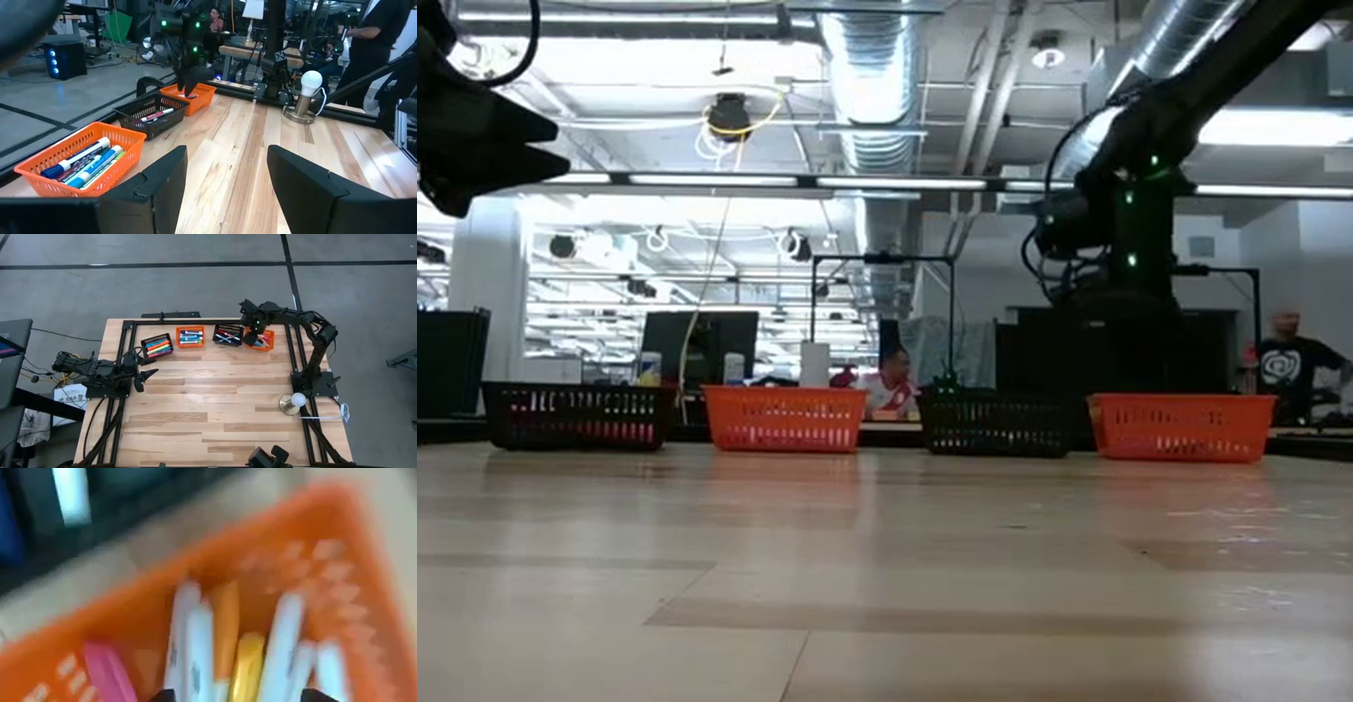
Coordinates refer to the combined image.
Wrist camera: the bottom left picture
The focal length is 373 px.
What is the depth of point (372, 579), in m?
0.10
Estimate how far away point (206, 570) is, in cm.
14.3
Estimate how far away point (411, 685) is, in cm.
10.7
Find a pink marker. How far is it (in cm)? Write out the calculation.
Pixel: (108, 681)
Edge pixels: (95, 685), (126, 671)
Apparent span = √((126 − 95)² + (685 − 671)²) = 34 px
Actual span ≈ 1.3 cm
Depth = focal length × actual span ÷ apparent span = 373 × 1.3 ÷ 34 = 14.3 cm
